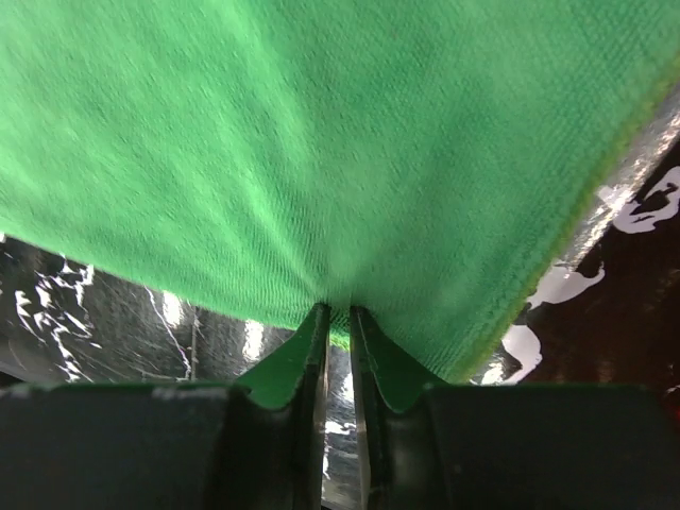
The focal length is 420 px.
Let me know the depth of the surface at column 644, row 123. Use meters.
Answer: 0.095 meters.
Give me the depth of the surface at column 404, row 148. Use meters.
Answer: Somewhere near 0.109 meters.
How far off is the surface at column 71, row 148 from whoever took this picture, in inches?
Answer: Roughly 5.3 inches from the viewpoint.
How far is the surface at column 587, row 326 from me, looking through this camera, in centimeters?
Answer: Approximately 13.1 centimeters.
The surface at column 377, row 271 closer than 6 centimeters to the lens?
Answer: No.
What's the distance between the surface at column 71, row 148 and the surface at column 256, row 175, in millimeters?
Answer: Around 66 millimeters, point to point.
